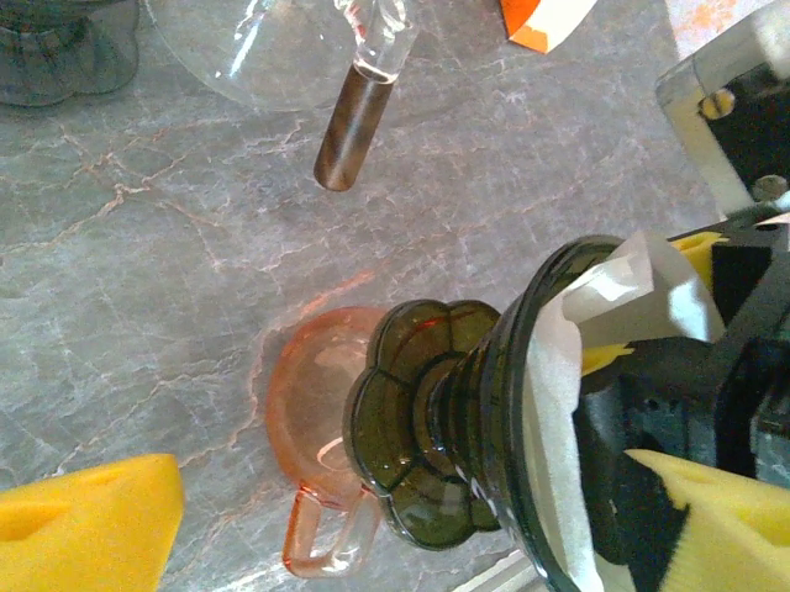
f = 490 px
Prompt: If the dripper at <457, 418> stays put and the orange cup at <310, 395> is nudged so they separate, which way is the orange cup at <310, 395> nudged, left or right, as the camera sees it?
Response: left

Prompt: Does the orange cup at <310, 395> fall short of being as far from the camera as the dripper at <457, 418>?
Response: no

Prompt: When rendering a z-buffer whose values increase with distance from the camera, which has the larger value, the orange cup at <310, 395> or the dripper at <457, 418>?
Response: the orange cup

Prompt: With x increasing to the right across the image, is the x-coordinate of the orange cup at <310, 395> less than that of the dripper at <457, 418>?
Response: yes

